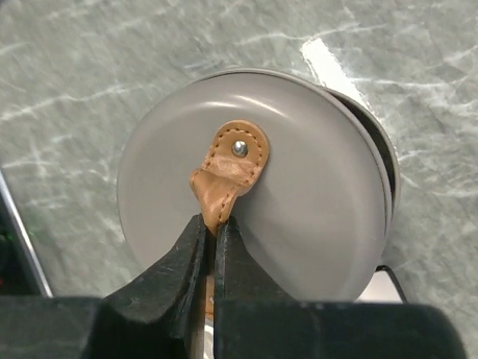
Judging from the image, the brown strap near column 228, row 172 is about 3 cm long.
The breadth of the brown strap near column 228, row 172 is about 2 cm.
The grey lid near column 315, row 217 sits 14 cm from the camera.
